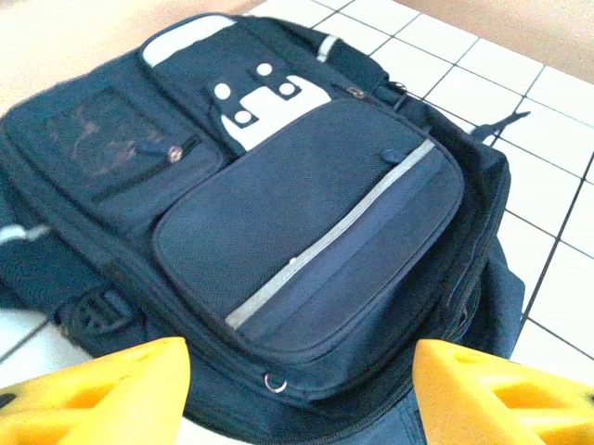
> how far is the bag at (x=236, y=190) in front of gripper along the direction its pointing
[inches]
Looks like 8.0 inches.
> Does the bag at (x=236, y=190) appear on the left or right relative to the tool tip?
For the bag at (x=236, y=190), it's left.
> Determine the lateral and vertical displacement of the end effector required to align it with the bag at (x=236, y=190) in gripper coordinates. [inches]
Shift 1.9 inches to the left and 1.3 inches down.
